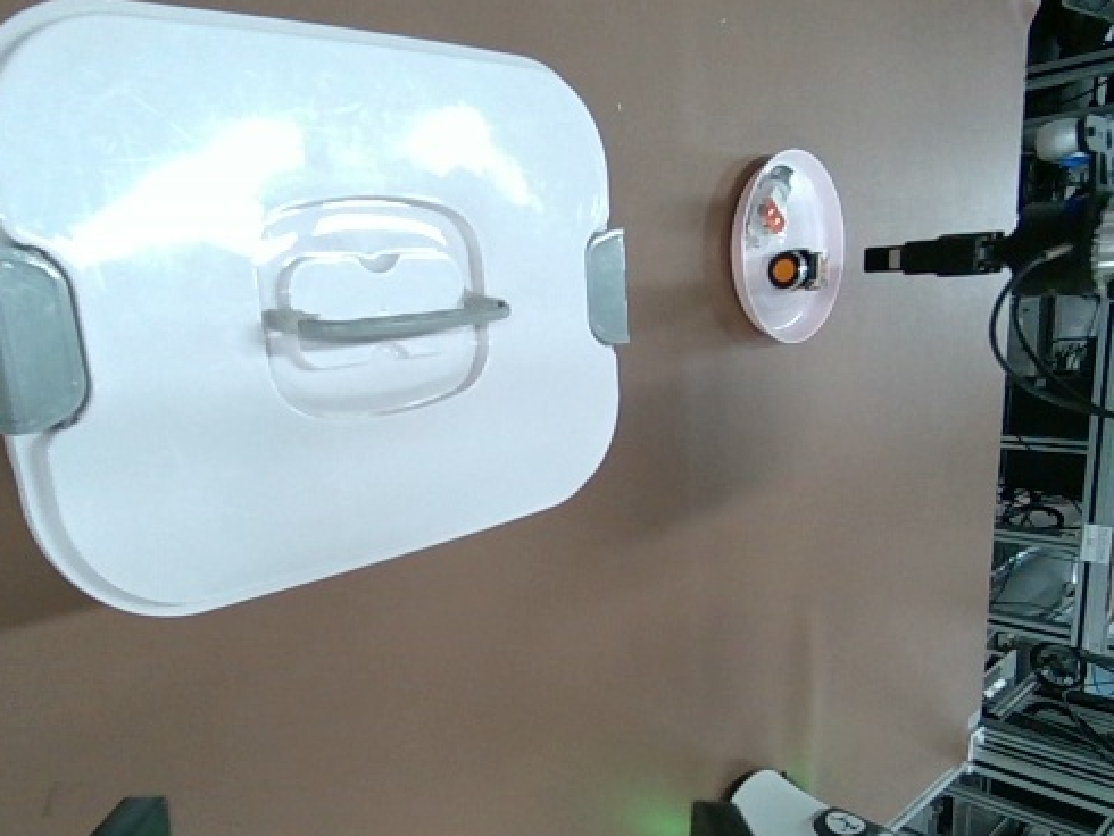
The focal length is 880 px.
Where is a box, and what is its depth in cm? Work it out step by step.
Pixel: (287, 439)
Edges: (236, 14), (356, 569)
Size in the image = √((356 − 236)² + (569 − 14)²) = 568 px
Actual size ≈ 23.8 cm
Distance from the camera = focal length × actual size ÷ size in the image = 880 × 23.8 ÷ 568 = 36.9 cm
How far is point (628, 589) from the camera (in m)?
0.79
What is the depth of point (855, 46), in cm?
91.5
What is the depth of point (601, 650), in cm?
77.8
